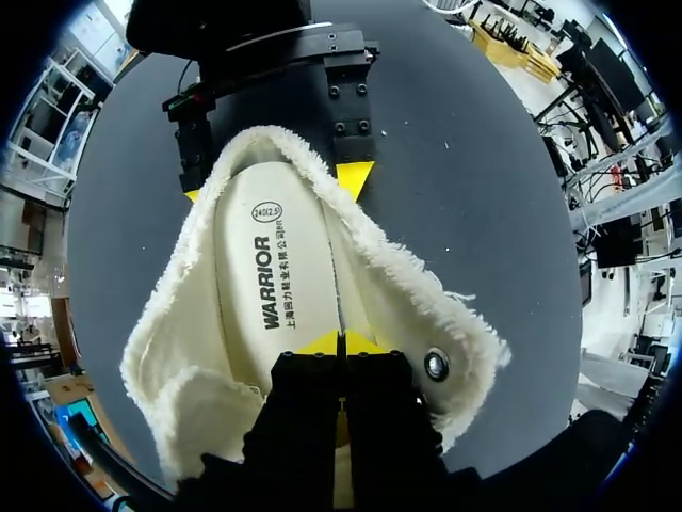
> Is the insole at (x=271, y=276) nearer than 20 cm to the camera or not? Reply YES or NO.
YES
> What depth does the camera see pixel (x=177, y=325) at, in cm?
About 6.1 cm
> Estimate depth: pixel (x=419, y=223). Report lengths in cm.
About 14.1 cm
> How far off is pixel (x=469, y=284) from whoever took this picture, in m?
About 0.136 m
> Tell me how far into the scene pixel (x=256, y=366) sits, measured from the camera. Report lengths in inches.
About 4.1 in
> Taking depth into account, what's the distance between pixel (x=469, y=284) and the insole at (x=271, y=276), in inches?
About 5.0 in
